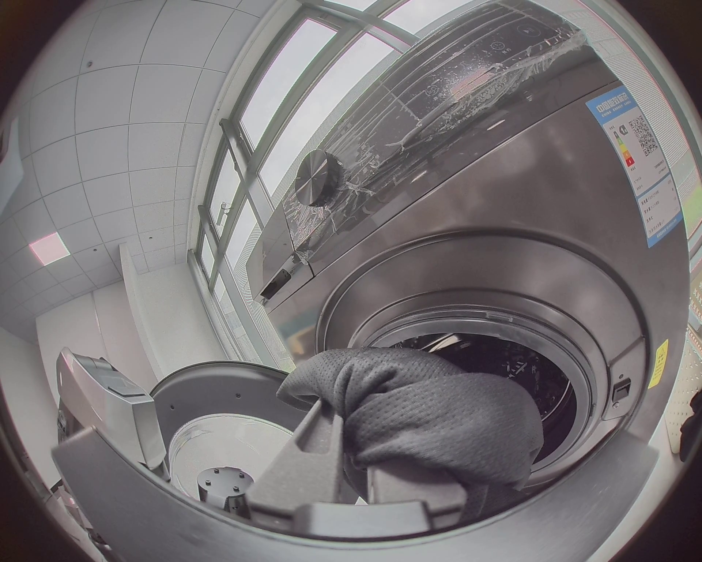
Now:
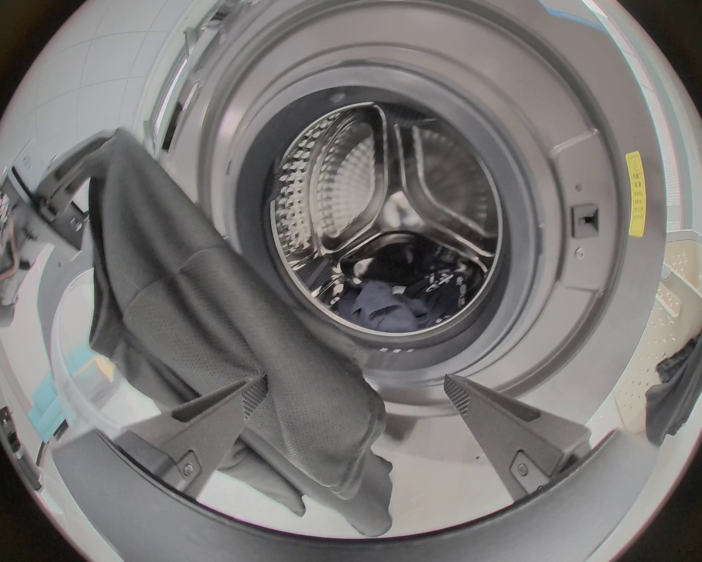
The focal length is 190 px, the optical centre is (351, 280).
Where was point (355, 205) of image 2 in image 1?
hidden
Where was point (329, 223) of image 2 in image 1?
hidden
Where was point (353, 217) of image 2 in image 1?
hidden
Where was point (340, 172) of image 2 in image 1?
hidden
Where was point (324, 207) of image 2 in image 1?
hidden
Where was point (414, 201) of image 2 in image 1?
hidden
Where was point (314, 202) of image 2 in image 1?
hidden
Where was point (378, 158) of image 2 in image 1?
hidden
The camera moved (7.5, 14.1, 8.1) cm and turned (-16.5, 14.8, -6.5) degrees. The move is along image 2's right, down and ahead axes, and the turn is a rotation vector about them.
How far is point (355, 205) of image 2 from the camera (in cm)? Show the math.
Match in image 1: hidden, so can't triangulate
Depth by eye ≈ 43.7 cm
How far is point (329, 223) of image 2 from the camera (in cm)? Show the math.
Match in image 1: hidden, so can't triangulate
Depth by eye ≈ 50.8 cm
